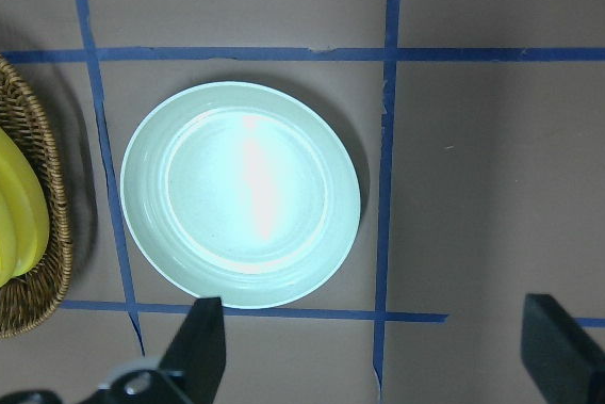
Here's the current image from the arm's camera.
Give the horizontal offset in the image from the fingertips to the basket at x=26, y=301.
The sideways correction needed to align the end effector with the basket is 12 inches to the left.
Still short of the plate at x=241, y=205 after the jaws advance 20 inches straight ahead?
no
How far must the jaws travel forward to reach the level of the basket?
Depth-wise, along the approach, the basket lies in front of the fingers by 11 inches.
Before grasping the plate at x=241, y=205, does the gripper need to go left?
yes
